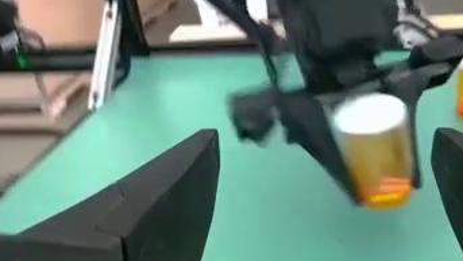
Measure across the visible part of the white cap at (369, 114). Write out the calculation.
Physical size ≈ 4.6 cm
Opposite edges: (333, 117), (406, 111)
Size in pixels = √((406 − 333)² + (117 − 111)²) = 73 px
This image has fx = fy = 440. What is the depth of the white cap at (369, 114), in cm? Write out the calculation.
Distance = focal length × physical size / size in pixels = 440 × 4.6 / 73 = 27.7 cm
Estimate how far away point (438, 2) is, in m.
3.048
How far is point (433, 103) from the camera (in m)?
0.478
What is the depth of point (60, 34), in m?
2.224
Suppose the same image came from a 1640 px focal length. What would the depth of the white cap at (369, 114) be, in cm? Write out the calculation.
Distance = focal length × physical size / size in pixels = 1640 × 4.6 / 73 = 103.3 cm
